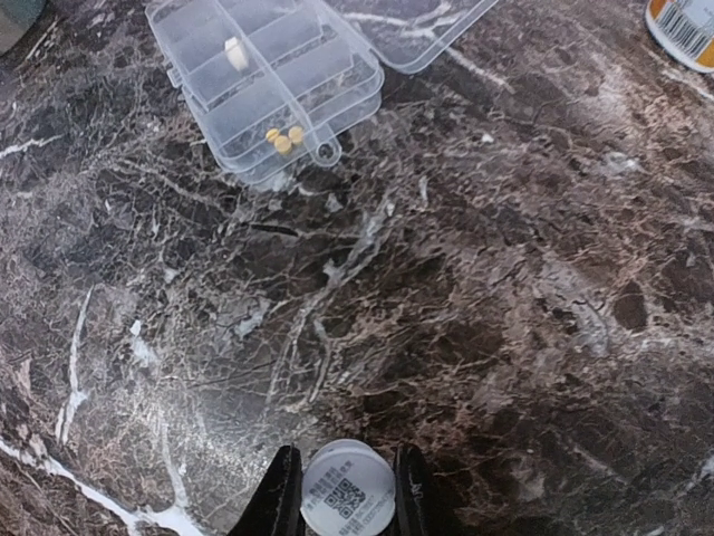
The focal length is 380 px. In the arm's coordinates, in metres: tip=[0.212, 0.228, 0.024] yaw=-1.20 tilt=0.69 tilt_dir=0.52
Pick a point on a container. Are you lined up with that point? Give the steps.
Container: pixel (348, 480)
Where the gripper would land if lowered vertically: (347, 463)
Error right in the picture ≈ 0.001 m
Error up in the picture ≈ -0.003 m
Picture right, in the arm's axes = (cos(yaw), sin(yaw)) = (cos(-1.20), sin(-1.20)) = (0.362, -0.932)
Picture up, in the arm's axes = (-sin(yaw), cos(yaw)) = (0.932, 0.362)
Move = error right · picture right + error up · picture up = 0.001 · (0.362, -0.932) + (-0.003) · (0.932, 0.362) = (-0.002, -0.002) m
Goal = tip + move = (0.212, 0.228) + (-0.002, -0.002) = (0.210, 0.226) m
Distance to move = √((-0.002)² + (-0.002)²) = 0.003 m
Lined up (within 0.02 m)? 0.003 < 0.02, so yes
